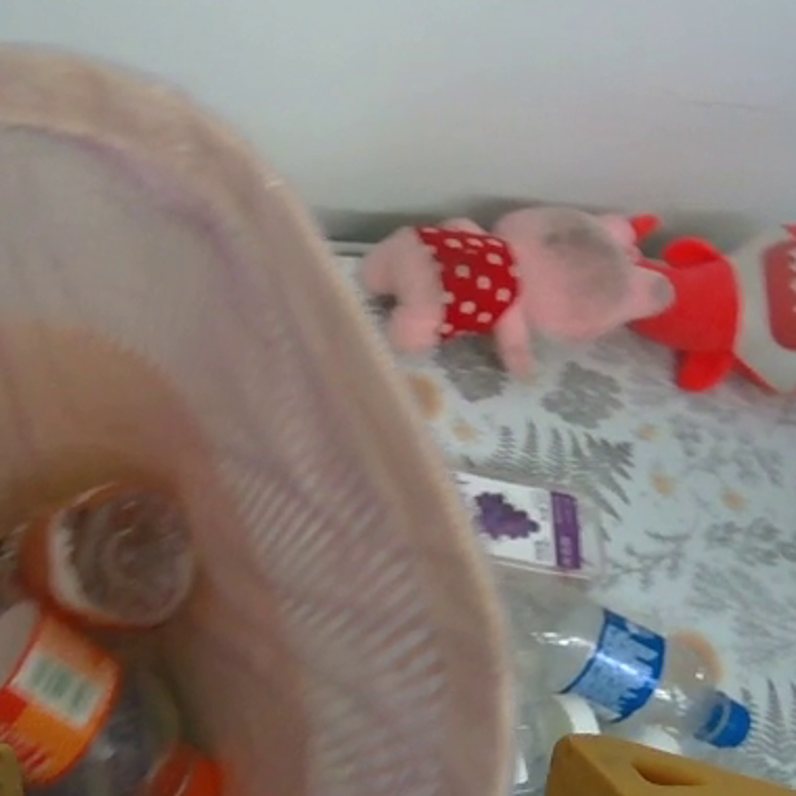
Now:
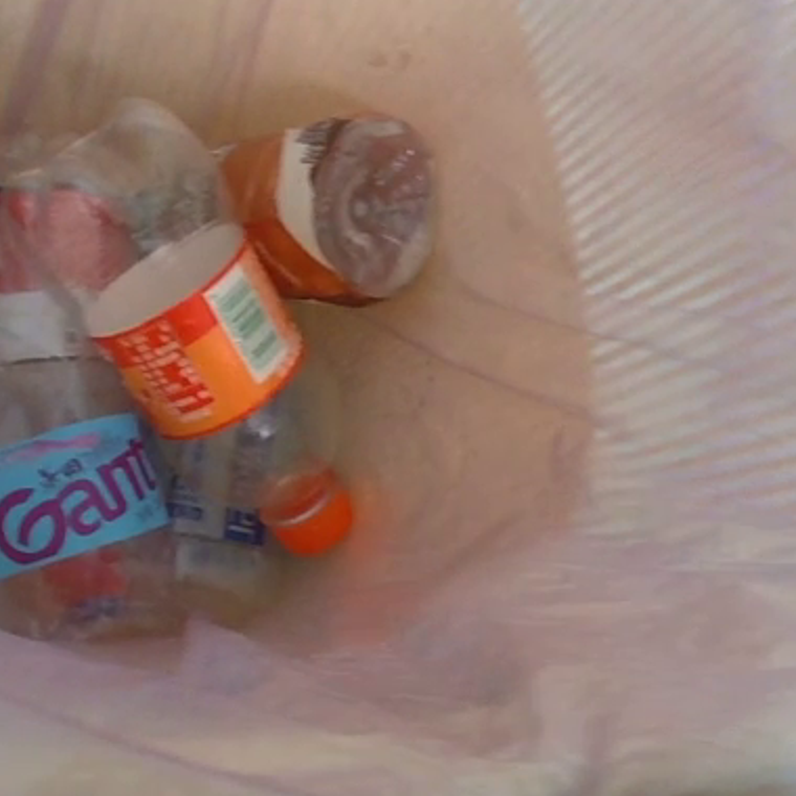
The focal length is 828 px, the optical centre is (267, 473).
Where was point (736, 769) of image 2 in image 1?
out of view
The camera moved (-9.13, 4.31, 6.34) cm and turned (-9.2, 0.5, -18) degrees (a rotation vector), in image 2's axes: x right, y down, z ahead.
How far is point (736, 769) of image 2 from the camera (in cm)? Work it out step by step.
In image 1: out of view, so can't triangulate
Depth by eye ≈ 7.2 cm
